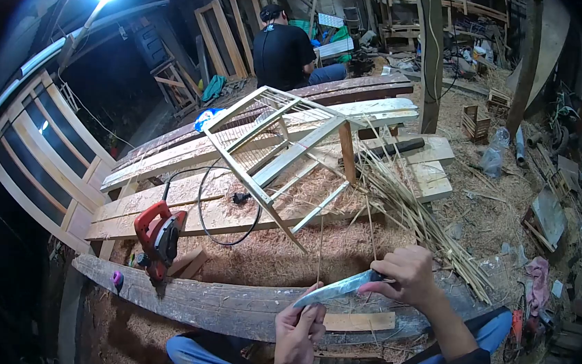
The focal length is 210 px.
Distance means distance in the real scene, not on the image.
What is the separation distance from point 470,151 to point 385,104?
0.95m

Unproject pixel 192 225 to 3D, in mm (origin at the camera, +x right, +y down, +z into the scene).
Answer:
(-328, 140, 639)

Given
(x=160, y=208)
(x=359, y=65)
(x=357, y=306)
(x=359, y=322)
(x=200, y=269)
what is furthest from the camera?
(x=359, y=65)

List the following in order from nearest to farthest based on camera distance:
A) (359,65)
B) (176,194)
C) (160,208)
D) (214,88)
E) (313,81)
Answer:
(160,208)
(176,194)
(313,81)
(359,65)
(214,88)

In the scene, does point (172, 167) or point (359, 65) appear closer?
point (172, 167)

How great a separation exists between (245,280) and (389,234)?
0.69 m

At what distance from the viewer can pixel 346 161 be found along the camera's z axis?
47.5 cm

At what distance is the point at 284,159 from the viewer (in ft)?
1.15

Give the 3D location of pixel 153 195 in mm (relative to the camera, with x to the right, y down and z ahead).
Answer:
(-614, 56, 799)

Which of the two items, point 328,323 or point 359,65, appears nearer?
point 328,323

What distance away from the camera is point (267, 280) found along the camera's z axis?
84.6cm

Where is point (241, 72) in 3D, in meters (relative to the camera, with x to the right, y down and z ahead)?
(-0.740, -1.622, 2.765)

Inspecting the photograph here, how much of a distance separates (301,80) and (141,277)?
1423mm

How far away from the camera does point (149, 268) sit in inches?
19.95

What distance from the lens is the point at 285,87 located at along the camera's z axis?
1.28 metres

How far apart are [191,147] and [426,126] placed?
1290 millimetres

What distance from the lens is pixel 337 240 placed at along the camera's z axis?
2.988ft

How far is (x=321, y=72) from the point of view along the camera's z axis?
4.770ft

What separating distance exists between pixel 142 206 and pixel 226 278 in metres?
0.51

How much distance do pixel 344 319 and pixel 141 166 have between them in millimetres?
1234

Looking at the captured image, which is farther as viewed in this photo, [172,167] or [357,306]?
[172,167]

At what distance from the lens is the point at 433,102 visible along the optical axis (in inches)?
36.99

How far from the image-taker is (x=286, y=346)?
22.4 centimetres
